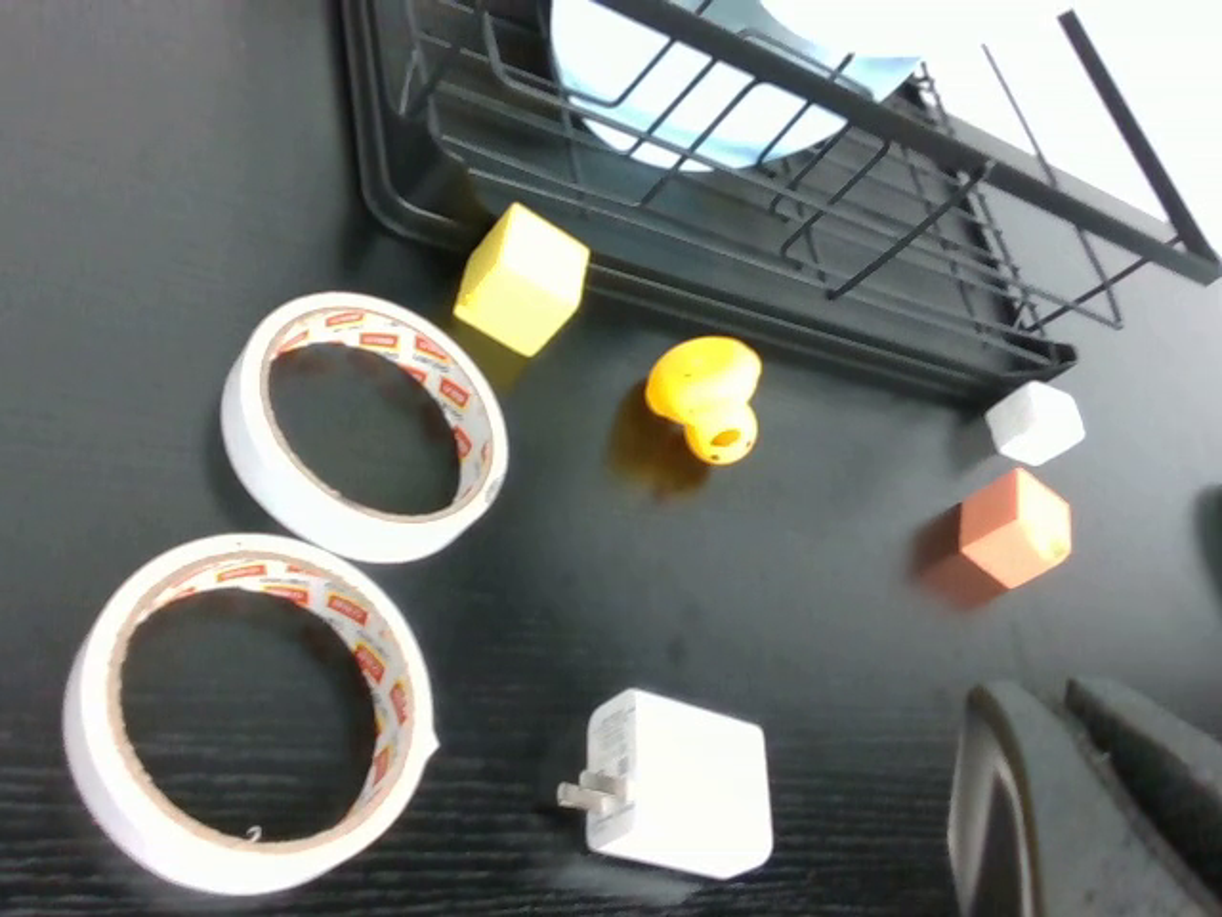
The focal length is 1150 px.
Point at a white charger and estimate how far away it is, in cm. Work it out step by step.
Location: (678, 784)
Edges: (586, 762), (770, 813)
Apparent size = sqrt((770 - 586)^2 + (813 - 762)^2) = 191 px
Actual size ≈ 6.2 cm
Depth = focal length * actual size / apparent size = 1150 * 6.2 / 191 = 37.3 cm
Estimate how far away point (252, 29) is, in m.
0.476
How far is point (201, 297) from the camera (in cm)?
39.1
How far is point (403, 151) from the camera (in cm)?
46.1
